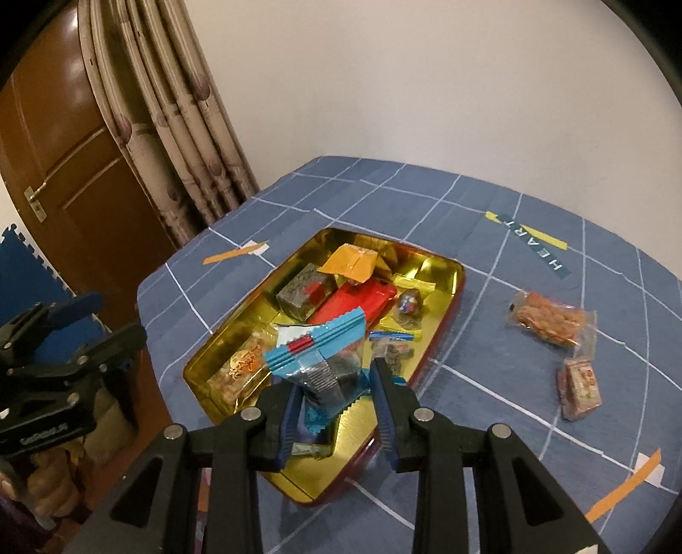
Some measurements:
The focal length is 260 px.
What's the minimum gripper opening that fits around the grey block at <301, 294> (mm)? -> 61 mm.
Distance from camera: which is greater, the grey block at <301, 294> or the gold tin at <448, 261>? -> The grey block.
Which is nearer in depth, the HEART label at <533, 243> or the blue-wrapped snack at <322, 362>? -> The blue-wrapped snack.
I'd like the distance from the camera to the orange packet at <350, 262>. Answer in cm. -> 27.0 cm.
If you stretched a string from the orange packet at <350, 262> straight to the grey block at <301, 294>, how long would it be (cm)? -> 6.1 cm.
